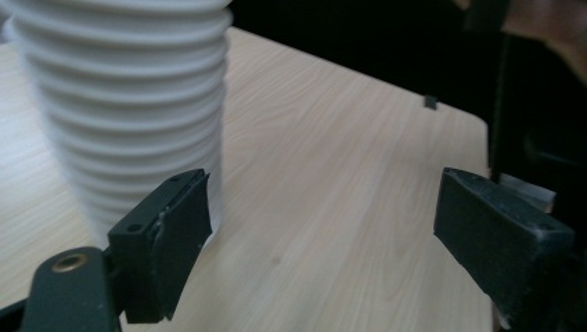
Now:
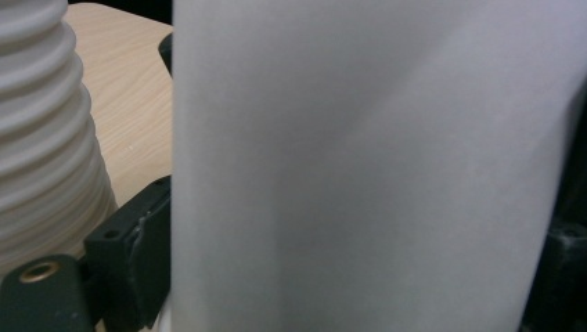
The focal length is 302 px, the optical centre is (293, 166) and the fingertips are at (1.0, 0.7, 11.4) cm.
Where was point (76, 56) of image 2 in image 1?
[227, 60]
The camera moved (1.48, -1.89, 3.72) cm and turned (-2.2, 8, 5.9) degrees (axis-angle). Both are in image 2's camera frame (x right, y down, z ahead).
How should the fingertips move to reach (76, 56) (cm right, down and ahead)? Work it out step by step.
Match in image 1: (227, 60)
Lens distortion: small
Without the rotation = (227, 60) rotated by (2.2, -8, -5.9) degrees = (168, 52)
Disparity in x = 168 - 76 = 92 px
Pixels from centre = 168 - 293 = -125 px
Depth = (focal length * move right - pixels from centre * move ahead) / disparity = (302 * 1.48 - (-125) * 3.72) / 92 = (446.96 - (-465)) / 92 = 911.96 / 92 = 9.9 cm
Right of the camera = (x - centre x) * depth / focal length = (76 - 293) * 9.9 / 302 = -7.1 cm
Down from the camera = (y - centre y) * depth / focal length = (56 - 166) * 9.9 / 302 = -3.6 cm
Offset = (right, down, depth) - fingertips = (-7.1, -3.6, 9.9) - (1.0, 0.7, 11.4) = (-8.1, -4.3, -1.5) cm
Between the fingers? no
